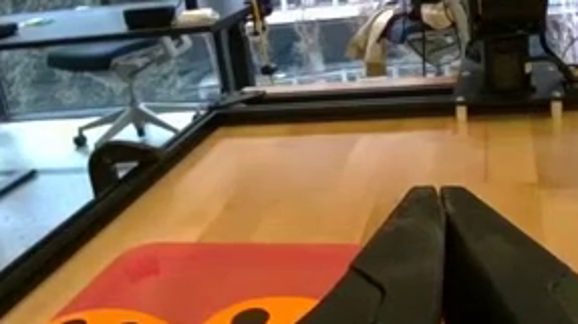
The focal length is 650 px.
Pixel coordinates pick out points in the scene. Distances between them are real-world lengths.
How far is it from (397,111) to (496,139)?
12.9cm

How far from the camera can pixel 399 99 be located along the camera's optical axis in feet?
2.162

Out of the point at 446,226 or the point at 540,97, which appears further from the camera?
the point at 540,97

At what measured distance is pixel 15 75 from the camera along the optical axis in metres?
3.262

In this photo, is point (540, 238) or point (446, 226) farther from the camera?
point (540, 238)

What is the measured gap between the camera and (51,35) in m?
1.988

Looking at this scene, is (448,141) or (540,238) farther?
(448,141)

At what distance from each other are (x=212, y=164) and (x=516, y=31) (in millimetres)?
316

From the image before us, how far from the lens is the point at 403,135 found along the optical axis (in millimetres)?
586

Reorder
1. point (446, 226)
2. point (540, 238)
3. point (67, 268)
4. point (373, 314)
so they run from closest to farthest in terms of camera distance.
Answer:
point (373, 314)
point (446, 226)
point (540, 238)
point (67, 268)

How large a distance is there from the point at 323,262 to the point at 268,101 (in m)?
0.346

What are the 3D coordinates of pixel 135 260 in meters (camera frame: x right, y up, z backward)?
(-0.107, -0.069, -0.488)

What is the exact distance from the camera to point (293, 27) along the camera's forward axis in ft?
8.756

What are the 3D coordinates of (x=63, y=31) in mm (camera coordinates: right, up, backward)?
(-664, 393, -1997)

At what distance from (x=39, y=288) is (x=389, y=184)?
0.264 meters

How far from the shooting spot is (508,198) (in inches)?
18.29

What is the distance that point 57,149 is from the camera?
2.986m

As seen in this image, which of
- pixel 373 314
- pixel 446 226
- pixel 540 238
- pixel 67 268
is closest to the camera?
pixel 373 314

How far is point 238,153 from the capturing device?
627 mm

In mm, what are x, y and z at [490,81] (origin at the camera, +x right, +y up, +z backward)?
(203, 81, -634)

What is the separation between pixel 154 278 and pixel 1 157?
283.7cm

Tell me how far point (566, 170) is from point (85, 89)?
296.0 cm

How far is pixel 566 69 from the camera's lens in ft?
2.024
